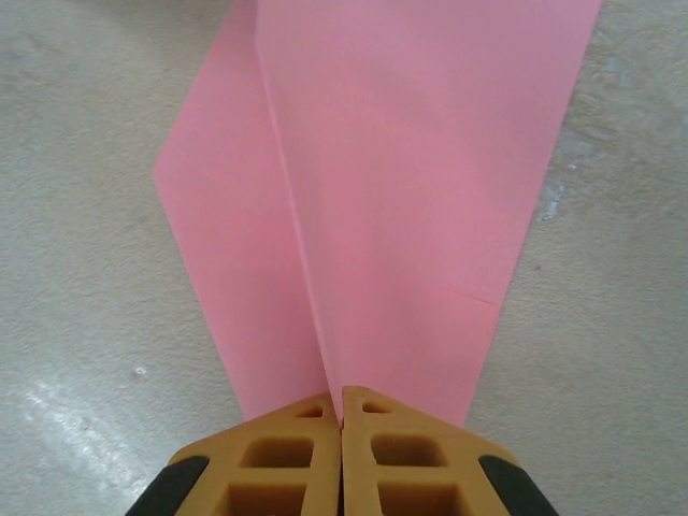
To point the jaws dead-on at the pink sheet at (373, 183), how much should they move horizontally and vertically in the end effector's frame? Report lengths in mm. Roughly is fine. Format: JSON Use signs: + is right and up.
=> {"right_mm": 7, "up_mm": 39}
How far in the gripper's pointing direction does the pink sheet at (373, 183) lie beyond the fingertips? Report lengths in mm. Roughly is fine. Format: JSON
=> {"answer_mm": 40}
